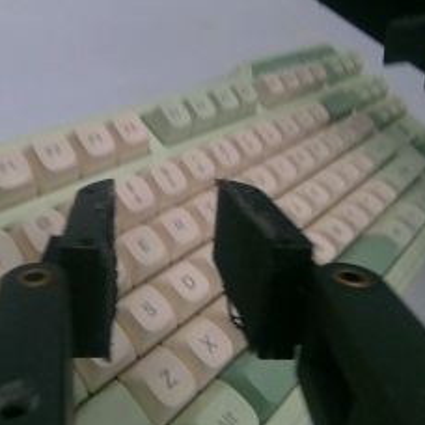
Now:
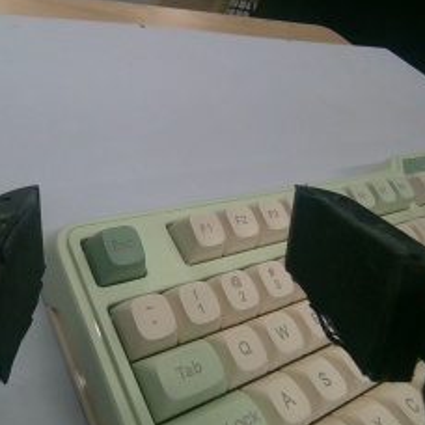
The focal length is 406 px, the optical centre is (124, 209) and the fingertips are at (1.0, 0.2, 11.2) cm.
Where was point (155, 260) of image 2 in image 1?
out of view
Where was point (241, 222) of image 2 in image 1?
[53, 154]
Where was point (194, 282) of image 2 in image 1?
out of view
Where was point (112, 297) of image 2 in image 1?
out of view
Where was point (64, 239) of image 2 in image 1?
out of view
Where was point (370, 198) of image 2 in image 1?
[210, 107]
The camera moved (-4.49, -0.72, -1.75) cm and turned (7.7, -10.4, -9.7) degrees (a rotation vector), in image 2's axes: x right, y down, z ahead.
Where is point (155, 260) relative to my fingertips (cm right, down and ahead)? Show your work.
In image 1: out of view, so can't triangulate
Depth ≈ 15.4 cm
Right of the camera = (x − centre x) × depth / focal length = (155 − 124) × 15.4 / 406 = 1.2 cm
Down from the camera = (y − centre y) × depth / focal length = (260 − 209) × 15.4 / 406 = 1.9 cm
From the fingertips = (right, down, depth) − fingertips = (1.2, 1.9, 15.4) − (1.0, 0.2, 11.2) = (0.2, 1.7, 4.2) cm
Between the fingers? no
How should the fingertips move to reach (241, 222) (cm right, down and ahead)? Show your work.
In image 1: (53, 154)
Lens distortion: small
With the camera's turn undone = (53, 154) rotated by (-7.7, 10.4, 9.7) degrees = (133, 204)
Shift in x = 133 − 241 = -108 px
Pixels from centre = 133 − 124 = 9 px
Depth = (focal length × move right − pixels from centre × move ahead) / shift = (406 × (-4.49) − 9 × (-1.75)) / (-108) = (-1822.94 − (-15.75)) / (-108) = -1807.19 / (-108) = 16.7 cm
Right of the camera = (x − centre x) × depth / focal length = (241 − 124) × 16.7 / 406 = 4.8 cm
Down from the camera = (y − centre y) × depth / focal length = (222 − 209) × 16.7 / 406 = 0.5 cm
From the fingertips = (right, down, depth) − fingertips = (4.8, 0.5, 16.7) − (1.0, 0.2, 11.2) = (3.8, 0.3, 5.5) cm
Between the fingers? no
